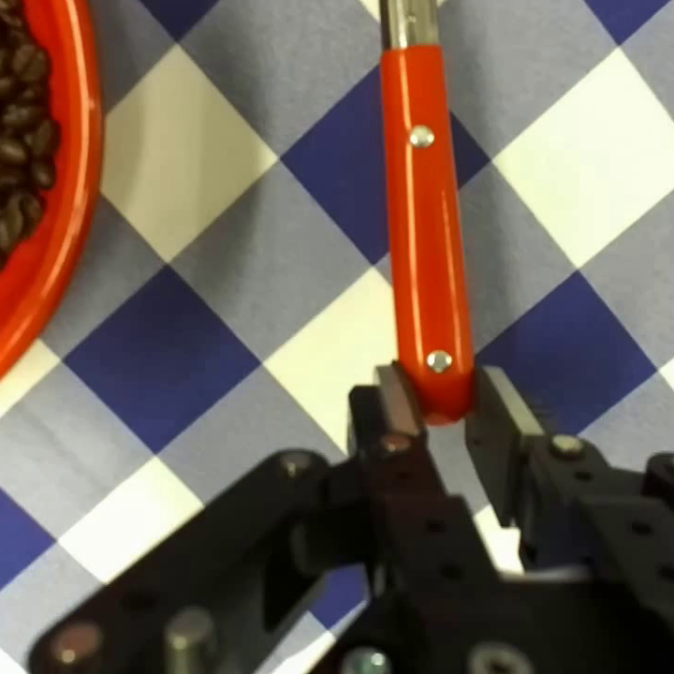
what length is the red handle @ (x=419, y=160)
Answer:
I'd put the red handle @ (x=419, y=160) at 9.0 cm.
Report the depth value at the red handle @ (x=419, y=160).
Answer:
Maybe 16.3 cm.
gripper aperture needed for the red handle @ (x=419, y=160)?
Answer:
1.7 cm wide.
